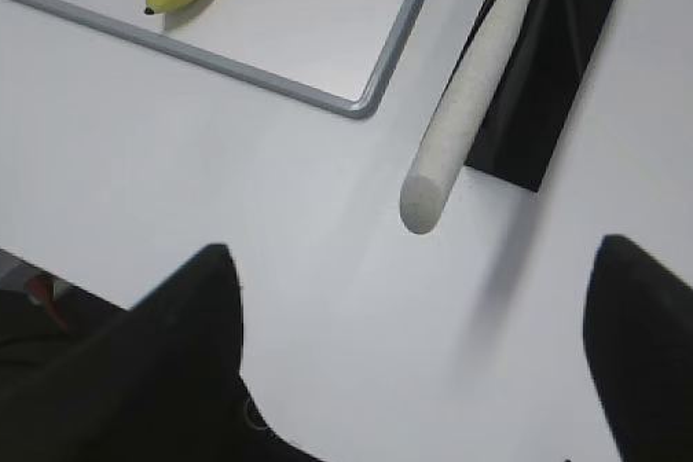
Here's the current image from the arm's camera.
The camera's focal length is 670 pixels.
how much left or right till im lined up with the cutting board seen at (x=378, y=58)
I need it in centimeters. Count left as positive. Answer: 1.8
Is the black stand seen at (x=564, y=29) left or right of the gripper, and by how much, in centimeters? Use signs: + is left. Answer: -8.7
what's the forward distance to the cutting board seen at (x=378, y=58) from the fingertips along the gripper's pointing direction
I need it in centimeters. Answer: 32.1
Forward gap along the tool axis between gripper tips and the black stand seen at (x=564, y=29), in centimeters? Answer: 26.6
